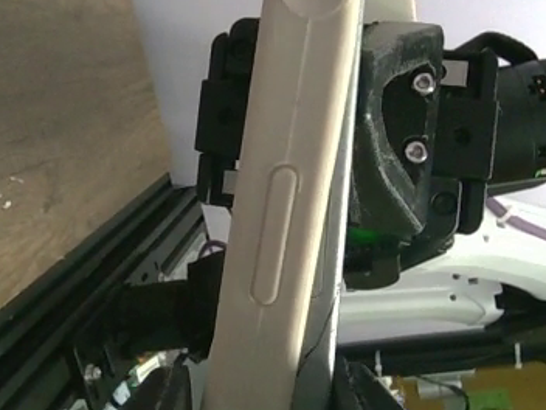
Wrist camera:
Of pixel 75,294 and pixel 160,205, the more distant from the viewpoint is pixel 160,205.
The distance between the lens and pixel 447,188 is 202 mm.
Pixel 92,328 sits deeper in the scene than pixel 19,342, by 73 mm.
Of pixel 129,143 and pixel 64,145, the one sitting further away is pixel 129,143.
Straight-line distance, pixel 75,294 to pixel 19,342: 86 mm.
